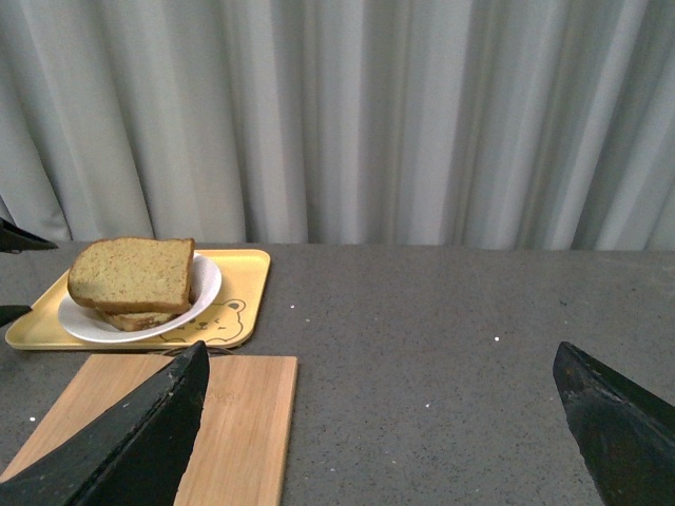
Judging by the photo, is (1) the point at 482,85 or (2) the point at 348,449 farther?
(1) the point at 482,85

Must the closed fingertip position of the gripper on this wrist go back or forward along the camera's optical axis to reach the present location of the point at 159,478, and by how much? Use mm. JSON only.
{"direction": "back", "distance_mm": 22}

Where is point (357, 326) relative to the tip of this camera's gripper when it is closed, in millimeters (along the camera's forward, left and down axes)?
(442, -16, 65)

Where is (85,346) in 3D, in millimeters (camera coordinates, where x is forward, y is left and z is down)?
(505, 305, 107)

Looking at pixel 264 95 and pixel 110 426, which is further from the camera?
pixel 264 95

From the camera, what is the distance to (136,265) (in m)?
0.527

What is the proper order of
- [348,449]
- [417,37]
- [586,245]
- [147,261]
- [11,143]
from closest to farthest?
[348,449] < [147,261] < [417,37] < [11,143] < [586,245]

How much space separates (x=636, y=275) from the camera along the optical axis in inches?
25.50

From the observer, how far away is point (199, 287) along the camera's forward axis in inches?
22.21

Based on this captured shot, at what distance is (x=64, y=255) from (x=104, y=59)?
1.088 feet

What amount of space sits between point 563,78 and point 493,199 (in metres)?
0.205

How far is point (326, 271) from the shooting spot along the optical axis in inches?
26.23

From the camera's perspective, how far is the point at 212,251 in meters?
0.703

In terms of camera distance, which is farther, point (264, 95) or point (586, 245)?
point (586, 245)

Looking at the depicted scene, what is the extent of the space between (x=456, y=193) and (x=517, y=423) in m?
0.399

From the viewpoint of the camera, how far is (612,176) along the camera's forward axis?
682mm

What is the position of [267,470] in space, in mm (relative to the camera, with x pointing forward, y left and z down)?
(351, 60, 179)

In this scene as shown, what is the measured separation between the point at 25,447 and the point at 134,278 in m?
0.205

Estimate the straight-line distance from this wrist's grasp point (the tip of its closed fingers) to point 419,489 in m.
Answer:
0.315

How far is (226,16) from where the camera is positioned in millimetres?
589

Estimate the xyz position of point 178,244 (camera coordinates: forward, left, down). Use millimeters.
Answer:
(551, 210, -19)

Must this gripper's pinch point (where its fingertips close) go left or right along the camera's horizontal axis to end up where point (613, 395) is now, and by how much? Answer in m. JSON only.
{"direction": "right", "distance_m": 0.045}

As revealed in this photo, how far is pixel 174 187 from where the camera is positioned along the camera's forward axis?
69.6cm

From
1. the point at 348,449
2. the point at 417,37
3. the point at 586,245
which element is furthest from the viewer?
the point at 586,245

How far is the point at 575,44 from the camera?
591 mm

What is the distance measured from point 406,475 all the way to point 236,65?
1.913ft

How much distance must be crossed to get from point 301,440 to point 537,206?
565 mm
